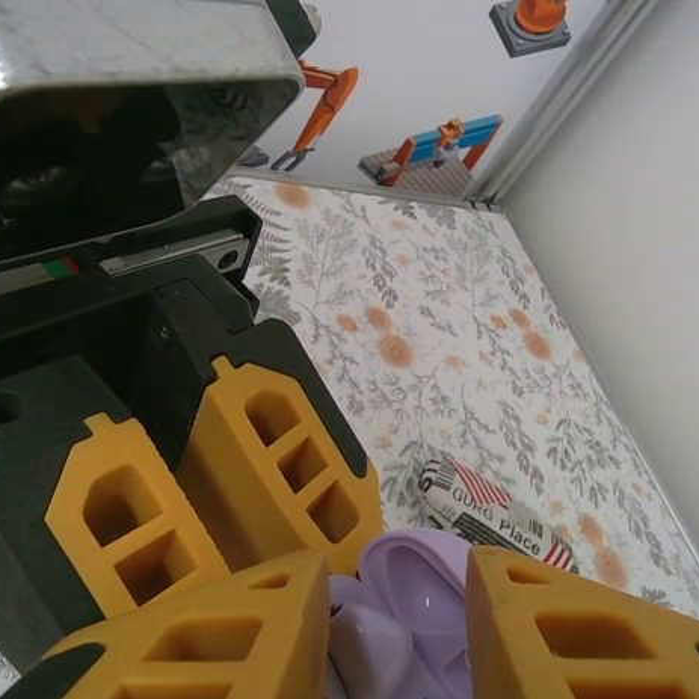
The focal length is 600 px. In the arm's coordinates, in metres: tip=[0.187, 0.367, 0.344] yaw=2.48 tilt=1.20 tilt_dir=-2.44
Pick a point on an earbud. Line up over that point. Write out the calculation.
Earbud: pixel (378, 642)
Spot straight below the gripper: (365, 600)
Error right in the image: about 0.002 m
Error up in the image: about -0.006 m
Image right, in the arm's axes = (cos(yaw), sin(yaw)) = (cos(2.48), sin(2.48)) = (-0.789, 0.614)
Image up, in the arm's axes = (-sin(yaw), cos(yaw)) = (-0.614, -0.789)
Move = error right * image right + error up * image up = 0.002 * (-0.789, 0.614) + (-0.006) * (-0.614, -0.789) = (0.002, 0.006) m
Target = tip + move = (0.187, 0.367) + (0.002, 0.006) = (0.189, 0.373) m
Distance to move = sqrt(0.002^2 + 0.006^2) = 0.006 m
Lined up to begin with (within 0.02 m)? 0.006 < 0.02, so yes
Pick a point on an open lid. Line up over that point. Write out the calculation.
Open lid: pixel (431, 581)
Spot straight below the gripper: (365, 600)
Error right in the image: about 0.011 m
Error up in the image: about 0.005 m
Image right, in the arm's axes = (cos(yaw), sin(yaw)) = (cos(2.48), sin(2.48)) = (-0.789, 0.614)
Image up, in the arm's axes = (-sin(yaw), cos(yaw)) = (-0.614, -0.789)
Move = error right * image right + error up * image up = 0.011 * (-0.789, 0.614) + 0.005 * (-0.614, -0.789) = (-0.012, 0.003) m
Target = tip + move = (0.187, 0.367) + (-0.012, 0.003) = (0.175, 0.370) m
Distance to move = sqrt((-0.012)^2 + 0.003^2) = 0.012 m
Lined up to begin with (within 0.02 m)? 0.012 < 0.02, so yes
